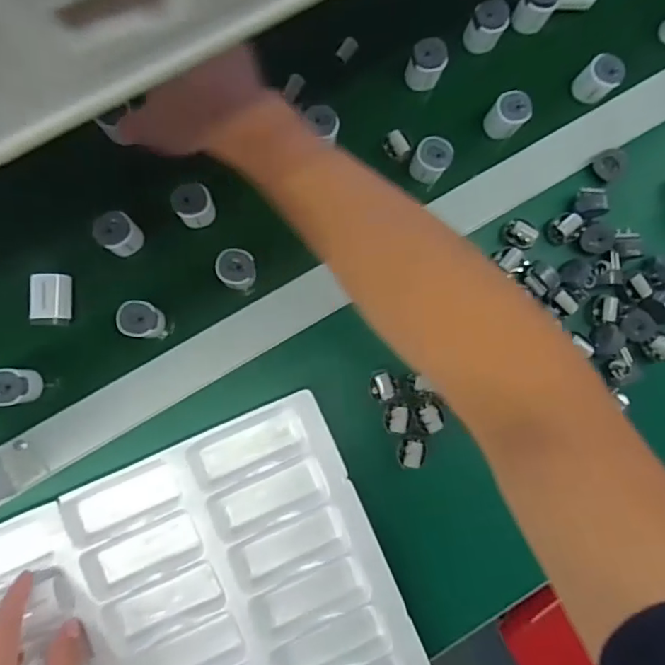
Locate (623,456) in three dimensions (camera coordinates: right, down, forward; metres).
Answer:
(0.133, 0.057, 0.259)

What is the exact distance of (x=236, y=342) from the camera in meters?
0.49

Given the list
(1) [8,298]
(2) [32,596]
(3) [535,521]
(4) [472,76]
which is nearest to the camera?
(3) [535,521]

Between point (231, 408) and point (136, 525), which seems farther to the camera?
point (231, 408)

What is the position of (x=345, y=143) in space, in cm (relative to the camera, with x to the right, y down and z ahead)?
(1.3, -18.3, 54.5)

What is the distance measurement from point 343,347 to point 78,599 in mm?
293

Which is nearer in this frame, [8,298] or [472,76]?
[8,298]

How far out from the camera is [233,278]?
465mm

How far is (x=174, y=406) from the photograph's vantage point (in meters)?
0.49

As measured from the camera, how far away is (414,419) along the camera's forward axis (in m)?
0.48

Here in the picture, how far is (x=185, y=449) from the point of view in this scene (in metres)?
0.46

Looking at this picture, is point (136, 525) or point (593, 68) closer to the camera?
point (136, 525)

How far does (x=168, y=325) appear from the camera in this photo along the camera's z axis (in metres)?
0.52

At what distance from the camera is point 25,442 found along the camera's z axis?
465mm

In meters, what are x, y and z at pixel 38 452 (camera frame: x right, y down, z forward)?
(-0.242, 0.099, 0.465)

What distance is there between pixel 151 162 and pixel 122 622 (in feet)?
1.25

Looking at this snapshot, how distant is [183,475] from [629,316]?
0.40m

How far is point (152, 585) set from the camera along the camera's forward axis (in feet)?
1.48

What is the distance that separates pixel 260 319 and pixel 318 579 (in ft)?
0.75

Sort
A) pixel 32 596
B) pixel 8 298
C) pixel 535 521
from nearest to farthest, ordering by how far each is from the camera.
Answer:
pixel 535 521, pixel 32 596, pixel 8 298

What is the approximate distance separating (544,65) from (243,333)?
38.6cm

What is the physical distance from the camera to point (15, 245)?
19.02 inches

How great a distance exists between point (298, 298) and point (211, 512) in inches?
7.52
